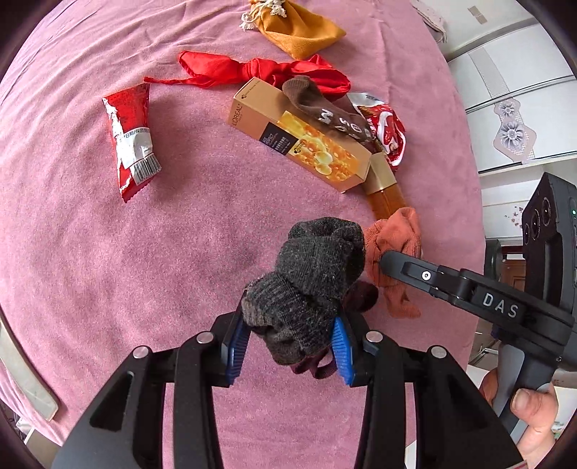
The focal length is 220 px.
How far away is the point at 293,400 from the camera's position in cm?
17.9

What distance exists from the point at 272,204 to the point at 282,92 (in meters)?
0.096

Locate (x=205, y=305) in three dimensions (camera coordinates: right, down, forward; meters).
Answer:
(-0.065, 0.050, 0.158)

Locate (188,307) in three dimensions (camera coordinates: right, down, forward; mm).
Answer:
(-78, 51, 154)

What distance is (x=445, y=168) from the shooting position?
29.0cm

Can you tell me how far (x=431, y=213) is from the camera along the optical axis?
0.262 m

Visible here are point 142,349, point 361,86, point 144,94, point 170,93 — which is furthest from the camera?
point 361,86

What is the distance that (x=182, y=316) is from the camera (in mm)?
152

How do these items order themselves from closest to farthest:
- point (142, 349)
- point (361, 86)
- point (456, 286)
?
point (142, 349)
point (456, 286)
point (361, 86)

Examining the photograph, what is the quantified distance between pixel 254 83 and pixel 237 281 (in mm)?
161

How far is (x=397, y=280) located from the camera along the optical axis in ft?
0.487

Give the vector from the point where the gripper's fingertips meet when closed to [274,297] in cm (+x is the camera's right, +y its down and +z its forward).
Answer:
(-0.6, -1.2, -4.4)

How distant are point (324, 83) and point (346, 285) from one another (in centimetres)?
19.1

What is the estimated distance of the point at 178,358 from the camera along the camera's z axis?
0.203 feet

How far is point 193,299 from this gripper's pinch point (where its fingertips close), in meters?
0.078

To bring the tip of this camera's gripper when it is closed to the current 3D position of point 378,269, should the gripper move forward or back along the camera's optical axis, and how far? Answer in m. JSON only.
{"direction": "forward", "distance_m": 0.024}

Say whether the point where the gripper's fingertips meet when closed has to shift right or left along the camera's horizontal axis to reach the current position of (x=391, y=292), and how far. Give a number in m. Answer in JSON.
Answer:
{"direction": "right", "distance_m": 0.075}

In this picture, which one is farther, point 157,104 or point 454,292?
point 157,104

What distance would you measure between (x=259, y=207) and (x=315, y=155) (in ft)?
0.204

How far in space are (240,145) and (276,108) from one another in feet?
0.145

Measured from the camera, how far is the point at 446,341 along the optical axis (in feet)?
0.903

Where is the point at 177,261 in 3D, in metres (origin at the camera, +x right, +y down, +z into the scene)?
(-0.085, 0.015, 0.152)

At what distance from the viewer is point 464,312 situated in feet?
1.008

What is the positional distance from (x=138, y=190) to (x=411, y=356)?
0.626 feet

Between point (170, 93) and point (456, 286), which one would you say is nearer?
point (456, 286)

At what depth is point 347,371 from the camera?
0.068 m

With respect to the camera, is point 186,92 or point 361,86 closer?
point 186,92
